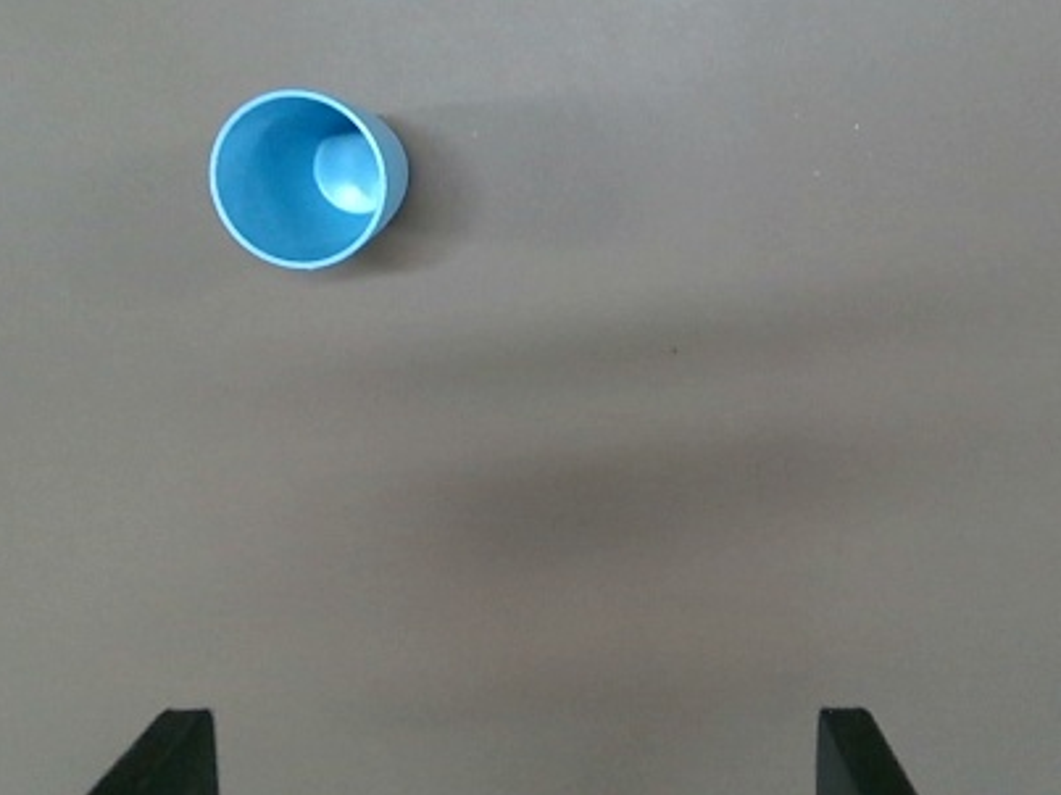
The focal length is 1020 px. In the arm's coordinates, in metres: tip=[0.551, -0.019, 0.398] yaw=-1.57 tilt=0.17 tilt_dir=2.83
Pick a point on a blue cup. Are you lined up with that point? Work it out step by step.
Blue cup: at (304, 169)
Where the gripper would land: (602, 281)
Offset right in the picture ≈ -0.154 m
Offset up in the picture ≈ 0.063 m
Picture right, in the arm's axes = (cos(yaw), sin(yaw)) = (cos(-1.57), sin(-1.57)) = (0.001, -1.000)
Picture up, in the arm's axes = (-sin(yaw), cos(yaw)) = (1.000, 0.001)
Move = offset right × picture right + offset up × picture up = -0.154 × (0.001, -1.000) + 0.063 × (1.000, 0.001) = (0.063, 0.154) m
New position = tip + move = (0.551, -0.019) + (0.063, 0.154) = (0.614, 0.135) m
Distance to move = √(0.063² + 0.154²) = 0.166 m
Lined up (within 0.02 m)? 0.166 ≥ 0.02, so no
